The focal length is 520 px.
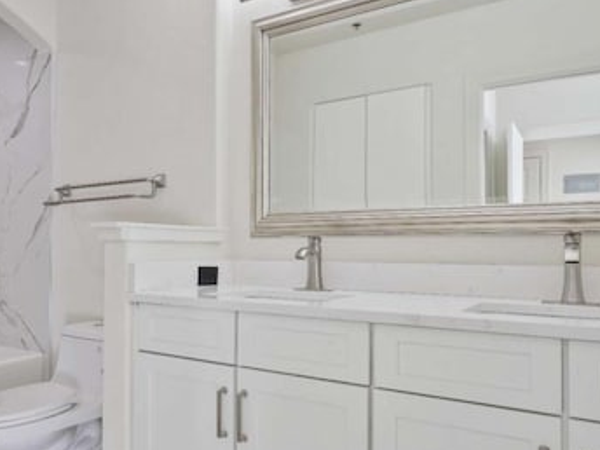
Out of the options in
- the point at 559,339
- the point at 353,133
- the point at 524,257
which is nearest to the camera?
the point at 559,339

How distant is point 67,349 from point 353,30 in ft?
5.91

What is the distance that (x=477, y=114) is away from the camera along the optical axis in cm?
169

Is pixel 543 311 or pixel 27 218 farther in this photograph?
pixel 27 218

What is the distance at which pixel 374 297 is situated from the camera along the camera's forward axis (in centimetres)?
160

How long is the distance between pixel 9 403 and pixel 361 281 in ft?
4.56

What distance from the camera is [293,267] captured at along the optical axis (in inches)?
76.6

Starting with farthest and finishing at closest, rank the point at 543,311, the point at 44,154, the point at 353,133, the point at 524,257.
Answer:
the point at 44,154
the point at 353,133
the point at 524,257
the point at 543,311

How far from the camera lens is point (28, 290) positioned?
2.74 m

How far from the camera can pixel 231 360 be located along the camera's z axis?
1477mm

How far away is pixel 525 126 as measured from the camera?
1.62 meters

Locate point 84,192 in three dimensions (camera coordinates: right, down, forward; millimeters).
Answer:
(-1043, -154, 2451)

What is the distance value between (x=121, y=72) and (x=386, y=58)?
1228mm

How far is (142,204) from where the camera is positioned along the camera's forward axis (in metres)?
2.26

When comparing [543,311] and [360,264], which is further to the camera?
[360,264]

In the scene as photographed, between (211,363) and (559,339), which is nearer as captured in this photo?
(559,339)

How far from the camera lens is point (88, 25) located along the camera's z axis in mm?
2482

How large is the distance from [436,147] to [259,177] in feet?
2.23

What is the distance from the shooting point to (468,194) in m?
1.68

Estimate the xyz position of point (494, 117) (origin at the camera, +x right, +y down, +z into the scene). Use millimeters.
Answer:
(600, -331, 1664)

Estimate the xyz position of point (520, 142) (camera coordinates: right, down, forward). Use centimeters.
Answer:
(66, -25, 162)

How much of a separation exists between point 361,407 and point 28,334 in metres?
2.19

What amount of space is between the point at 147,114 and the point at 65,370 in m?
1.20
